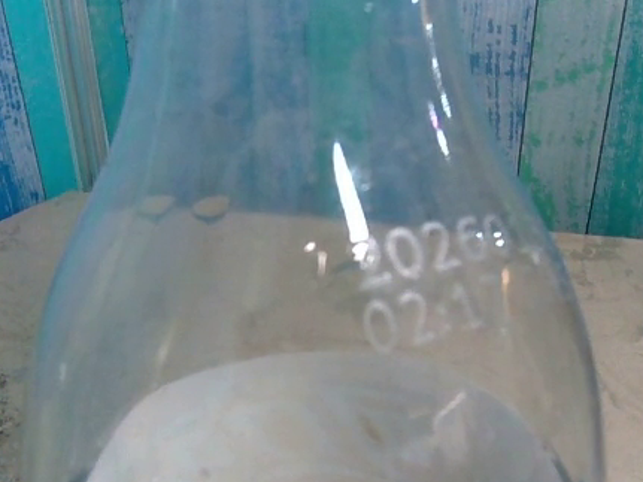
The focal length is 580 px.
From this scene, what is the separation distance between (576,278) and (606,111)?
0.212 meters

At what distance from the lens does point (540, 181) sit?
2.134 feet

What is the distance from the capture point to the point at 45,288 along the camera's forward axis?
495 millimetres

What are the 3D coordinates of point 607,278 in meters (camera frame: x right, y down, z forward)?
(0.247, 0.032, 0.499)

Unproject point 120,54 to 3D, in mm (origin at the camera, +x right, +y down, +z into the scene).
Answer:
(-258, -238, 757)

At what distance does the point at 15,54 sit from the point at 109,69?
114 mm

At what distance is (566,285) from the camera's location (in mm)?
475

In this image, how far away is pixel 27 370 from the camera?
37.7 cm

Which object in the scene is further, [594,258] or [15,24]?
[15,24]

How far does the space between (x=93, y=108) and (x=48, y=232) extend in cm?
22.2

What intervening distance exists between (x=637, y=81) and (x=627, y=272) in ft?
0.683

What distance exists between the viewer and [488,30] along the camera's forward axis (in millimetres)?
611

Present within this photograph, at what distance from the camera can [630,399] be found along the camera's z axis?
34.2 cm

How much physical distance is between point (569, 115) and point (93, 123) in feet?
1.931

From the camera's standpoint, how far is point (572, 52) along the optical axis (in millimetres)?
597

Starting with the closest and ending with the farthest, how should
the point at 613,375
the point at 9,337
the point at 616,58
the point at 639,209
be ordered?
the point at 613,375 → the point at 9,337 → the point at 616,58 → the point at 639,209

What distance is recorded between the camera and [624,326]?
422mm

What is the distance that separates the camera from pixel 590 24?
0.584 metres

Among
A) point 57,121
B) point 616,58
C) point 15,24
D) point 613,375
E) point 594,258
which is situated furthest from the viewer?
point 57,121

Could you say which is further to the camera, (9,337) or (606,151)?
(606,151)

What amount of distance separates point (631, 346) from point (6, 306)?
0.474m

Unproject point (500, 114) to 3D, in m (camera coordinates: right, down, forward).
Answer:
(0.193, -0.136, 0.637)

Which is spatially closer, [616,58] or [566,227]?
[616,58]
